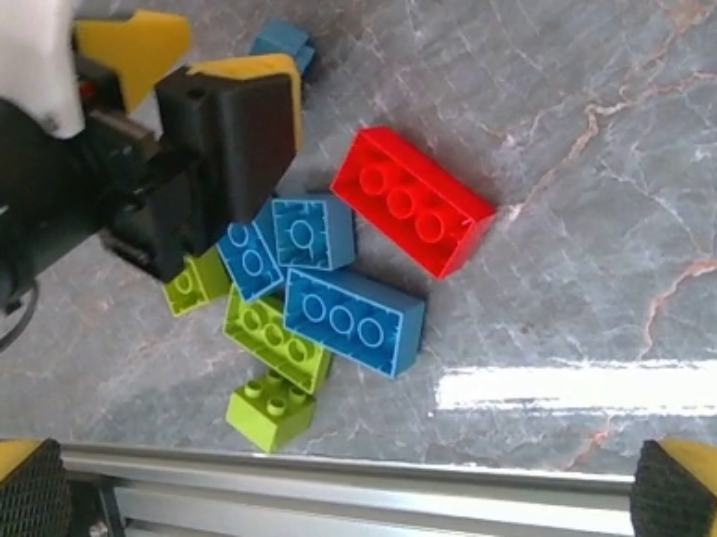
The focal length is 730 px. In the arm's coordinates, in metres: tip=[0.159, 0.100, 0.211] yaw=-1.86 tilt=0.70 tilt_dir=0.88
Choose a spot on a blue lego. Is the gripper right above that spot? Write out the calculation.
Blue lego: pixel (360, 317)
Going straight down, the gripper lands at: (705, 208)
Error right in the image: about -0.131 m
Error up in the image: about -0.063 m
Image right, in the arm's axes = (cos(yaw), sin(yaw)) = (cos(-1.86), sin(-1.86)) = (-0.285, -0.958)
Image up, in the arm's axes = (-sin(yaw), cos(yaw)) = (0.958, -0.285)
Move = error right * image right + error up * image up = -0.131 * (-0.285, -0.958) + (-0.063) * (0.958, -0.285) = (-0.023, 0.143) m
New position = tip + move = (0.159, 0.100) + (-0.023, 0.143) = (0.136, 0.243) m
Length of the move = sqrt((-0.023)^2 + 0.143^2) = 0.145 m
Lined up (within 0.02 m)? 0.145 >= 0.02, so no
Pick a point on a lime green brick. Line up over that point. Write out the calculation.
Lime green brick: pixel (269, 410)
Going straight down, the gripper lands at: (705, 208)
Error right in the image: about -0.179 m
Error up in the image: about -0.119 m
Image right, in the arm's axes = (cos(yaw), sin(yaw)) = (cos(-1.86), sin(-1.86)) = (-0.285, -0.958)
Image up, in the arm's axes = (-sin(yaw), cos(yaw)) = (0.958, -0.285)
Move = error right * image right + error up * image up = -0.179 * (-0.285, -0.958) + (-0.119) * (0.958, -0.285) = (-0.063, 0.205) m
New position = tip + move = (0.159, 0.100) + (-0.063, 0.205) = (0.096, 0.305) m
Length of the move = sqrt((-0.063)^2 + 0.205^2) = 0.214 m
Lined up before moving (within 0.02 m)? 0.214 >= 0.02, so no
